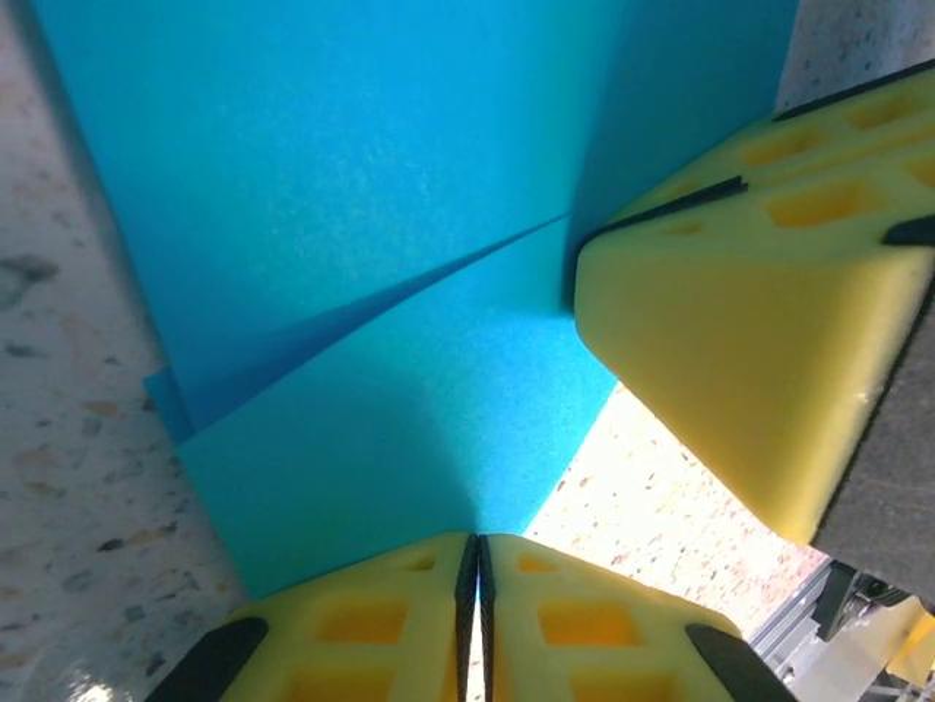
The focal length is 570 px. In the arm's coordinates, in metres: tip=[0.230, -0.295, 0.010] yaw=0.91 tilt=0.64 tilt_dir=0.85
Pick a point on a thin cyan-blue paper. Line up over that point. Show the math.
Thin cyan-blue paper: at (300, 157)
Spot straight below the gripper: (471, 555)
Error right in the image ~ -0.018 m
Error up in the image ~ 0.066 m
Image right, in the arm's axes = (cos(yaw), sin(yaw)) = (cos(0.91), sin(0.91)) = (0.614, 0.790)
Image up, in the arm's axes = (-sin(yaw), cos(yaw)) = (-0.790, 0.614)
Move = error right * image right + error up * image up = -0.018 * (0.614, 0.790) + 0.066 * (-0.790, 0.614) = (-0.063, 0.026) m
Goal = tip + move = (0.230, -0.295) + (-0.063, 0.026) = (0.167, -0.269) m
Length of the move = sqrt((-0.063)**2 + 0.026**2) = 0.068 m
Lined up to begin with (within 0.02 m)? 0.068 >= 0.02, so no
